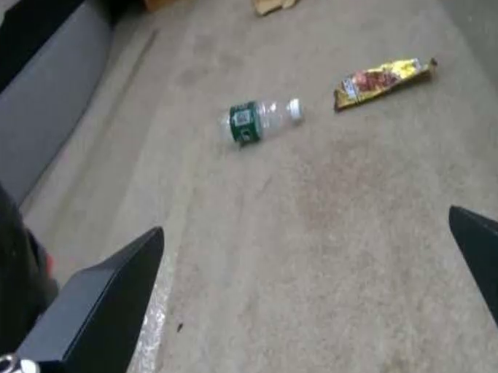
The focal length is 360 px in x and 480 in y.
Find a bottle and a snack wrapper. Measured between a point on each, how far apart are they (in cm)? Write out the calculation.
Bottle: at (251, 122), depth ≈ 74.3 cm
Snack wrapper: at (363, 86), depth ≈ 74.4 cm
Gap in the image plane ≈ 23.8 cm
Depth gap = 74.4 - 74.3 = 0.1 cm
Total distance = sqrt(gap in the image plane^2 + depth gap^2) = sqrt(23.8^2 + 0.1^2) = 23.8 cm
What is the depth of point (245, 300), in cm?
54.0
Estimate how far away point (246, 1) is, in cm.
132.4
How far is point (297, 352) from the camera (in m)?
0.463
